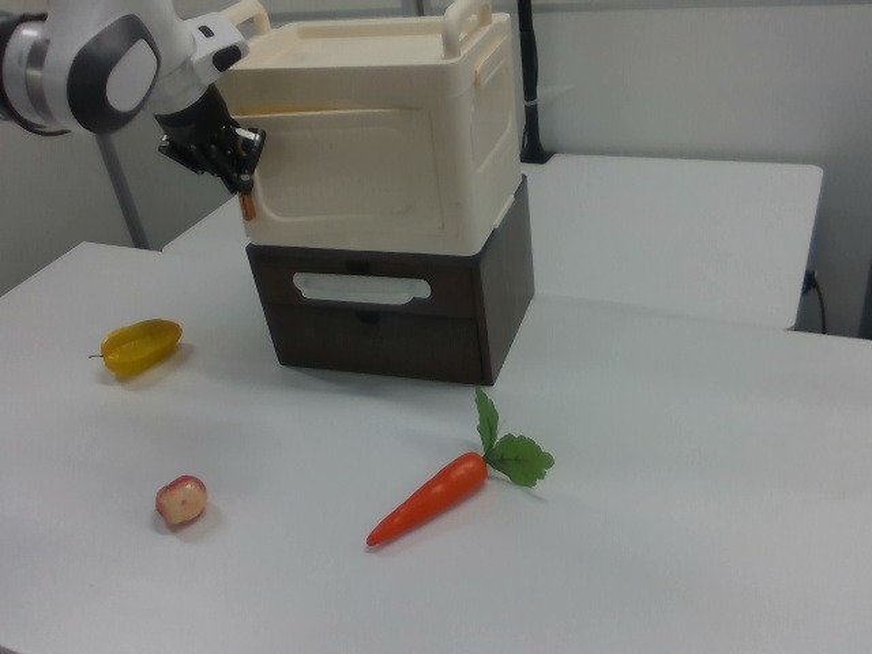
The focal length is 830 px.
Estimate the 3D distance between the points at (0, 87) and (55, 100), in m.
0.062
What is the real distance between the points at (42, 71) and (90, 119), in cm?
5.4
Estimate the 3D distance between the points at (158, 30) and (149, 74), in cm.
5.1
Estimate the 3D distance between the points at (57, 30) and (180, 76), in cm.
13.5
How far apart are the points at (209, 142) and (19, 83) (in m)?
0.242
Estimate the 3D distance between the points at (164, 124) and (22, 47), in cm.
18.0
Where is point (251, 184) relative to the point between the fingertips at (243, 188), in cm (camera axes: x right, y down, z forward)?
1.5, -0.2, -2.0
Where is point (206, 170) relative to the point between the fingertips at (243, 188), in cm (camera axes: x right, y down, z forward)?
-3.6, -1.5, -3.8
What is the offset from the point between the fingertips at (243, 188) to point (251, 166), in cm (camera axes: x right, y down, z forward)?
2.5, -1.5, -6.4
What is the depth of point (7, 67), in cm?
73.8
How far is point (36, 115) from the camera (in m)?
0.757
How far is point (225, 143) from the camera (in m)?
0.952
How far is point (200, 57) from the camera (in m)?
0.847
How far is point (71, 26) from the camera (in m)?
0.724
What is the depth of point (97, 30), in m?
0.732
